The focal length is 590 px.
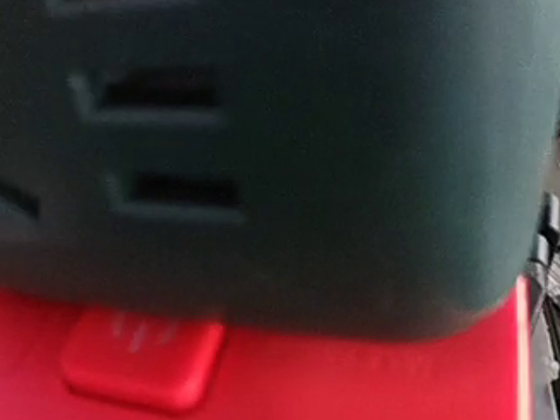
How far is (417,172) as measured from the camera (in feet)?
0.110

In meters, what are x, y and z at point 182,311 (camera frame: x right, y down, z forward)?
(-0.007, 0.008, 0.044)

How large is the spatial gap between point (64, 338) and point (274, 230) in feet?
0.077

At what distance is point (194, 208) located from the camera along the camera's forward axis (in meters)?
0.038

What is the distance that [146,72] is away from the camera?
3.3 centimetres

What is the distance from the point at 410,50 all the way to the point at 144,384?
0.030 metres

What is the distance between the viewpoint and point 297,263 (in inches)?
1.52

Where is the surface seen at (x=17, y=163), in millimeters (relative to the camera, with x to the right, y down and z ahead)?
(-18, -3, 38)

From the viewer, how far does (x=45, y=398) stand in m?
0.044

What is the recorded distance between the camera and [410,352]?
4.4cm

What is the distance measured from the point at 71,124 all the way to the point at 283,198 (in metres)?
0.014

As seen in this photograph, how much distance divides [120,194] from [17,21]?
0.52 inches

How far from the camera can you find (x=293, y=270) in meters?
0.039

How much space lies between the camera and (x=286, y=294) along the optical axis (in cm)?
4.0

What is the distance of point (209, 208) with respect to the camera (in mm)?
38

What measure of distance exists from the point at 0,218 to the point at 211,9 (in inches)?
0.92

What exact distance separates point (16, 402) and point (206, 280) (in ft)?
0.068

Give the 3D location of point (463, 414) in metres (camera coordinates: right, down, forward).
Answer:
(0.013, 0.015, 0.039)
